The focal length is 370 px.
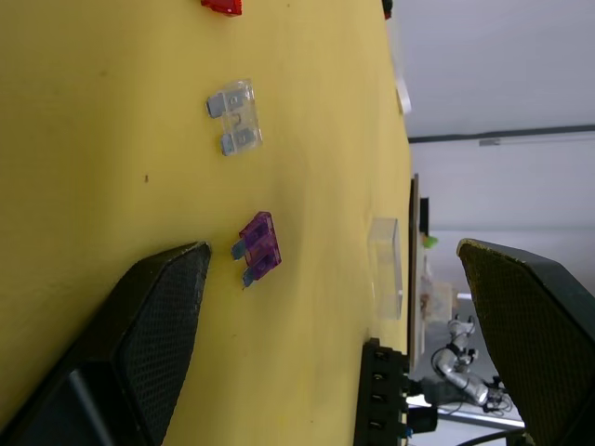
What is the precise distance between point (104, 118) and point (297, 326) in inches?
4.22

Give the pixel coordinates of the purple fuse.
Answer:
[259, 248]

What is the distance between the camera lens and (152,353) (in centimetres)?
6.3

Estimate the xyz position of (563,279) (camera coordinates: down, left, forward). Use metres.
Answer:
(0.010, -0.048, 0.066)

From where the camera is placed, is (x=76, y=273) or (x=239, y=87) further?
(x=239, y=87)

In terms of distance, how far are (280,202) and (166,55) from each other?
6.5 centimetres

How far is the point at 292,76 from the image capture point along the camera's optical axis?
152 mm

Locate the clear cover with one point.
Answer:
(387,267)

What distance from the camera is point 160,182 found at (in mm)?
80

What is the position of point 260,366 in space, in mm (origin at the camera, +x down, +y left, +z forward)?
(46, 12, 118)

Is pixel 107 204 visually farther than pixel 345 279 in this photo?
No

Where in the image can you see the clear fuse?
(235, 117)

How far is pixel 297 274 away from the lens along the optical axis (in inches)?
5.88

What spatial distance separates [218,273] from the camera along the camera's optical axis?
0.323ft

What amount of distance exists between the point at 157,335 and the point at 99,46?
0.05 metres

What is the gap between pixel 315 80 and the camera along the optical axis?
0.590 feet

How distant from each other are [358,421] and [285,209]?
0.582 ft

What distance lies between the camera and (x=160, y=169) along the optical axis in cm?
8.0

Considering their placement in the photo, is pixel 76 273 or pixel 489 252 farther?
pixel 489 252

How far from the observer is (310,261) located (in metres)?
0.17
